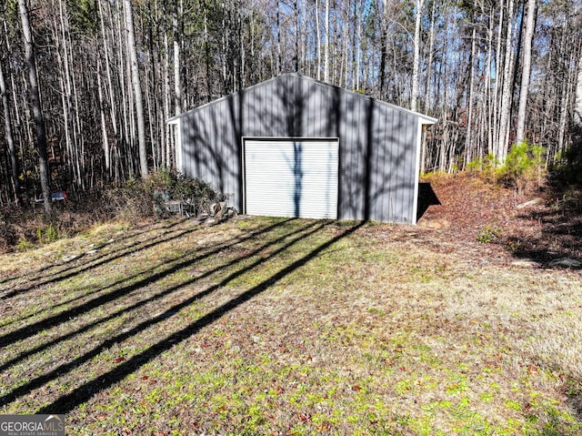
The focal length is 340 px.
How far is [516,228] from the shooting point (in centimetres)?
727

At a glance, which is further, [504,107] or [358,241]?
[504,107]

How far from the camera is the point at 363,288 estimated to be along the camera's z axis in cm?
487

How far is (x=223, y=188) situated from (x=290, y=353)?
735 centimetres

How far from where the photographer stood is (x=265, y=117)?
31.2 feet

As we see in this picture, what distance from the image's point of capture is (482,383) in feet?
9.09

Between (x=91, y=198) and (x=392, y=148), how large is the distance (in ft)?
37.0

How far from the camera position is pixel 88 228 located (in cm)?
880

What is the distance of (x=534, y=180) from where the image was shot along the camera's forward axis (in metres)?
9.49

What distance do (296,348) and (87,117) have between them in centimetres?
2180

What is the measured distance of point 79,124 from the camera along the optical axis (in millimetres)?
16750

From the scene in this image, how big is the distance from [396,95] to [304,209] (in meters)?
17.4

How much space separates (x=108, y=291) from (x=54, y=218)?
505 centimetres

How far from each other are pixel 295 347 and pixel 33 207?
38.1 ft

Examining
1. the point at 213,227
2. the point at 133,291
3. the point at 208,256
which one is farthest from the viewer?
the point at 213,227

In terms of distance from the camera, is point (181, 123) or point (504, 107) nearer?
point (181, 123)

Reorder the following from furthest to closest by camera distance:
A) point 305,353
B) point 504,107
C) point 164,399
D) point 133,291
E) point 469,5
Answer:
1. point 469,5
2. point 504,107
3. point 133,291
4. point 305,353
5. point 164,399

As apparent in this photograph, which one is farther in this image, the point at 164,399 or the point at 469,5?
the point at 469,5

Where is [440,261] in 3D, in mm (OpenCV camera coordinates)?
(2547, 743, 5863)

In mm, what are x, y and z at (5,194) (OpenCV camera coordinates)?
(-13084, -1085, 15805)

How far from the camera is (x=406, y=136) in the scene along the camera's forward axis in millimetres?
8602

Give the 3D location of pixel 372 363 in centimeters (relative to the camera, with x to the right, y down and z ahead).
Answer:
(73, 131, 310)

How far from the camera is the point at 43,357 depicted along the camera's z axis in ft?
11.2
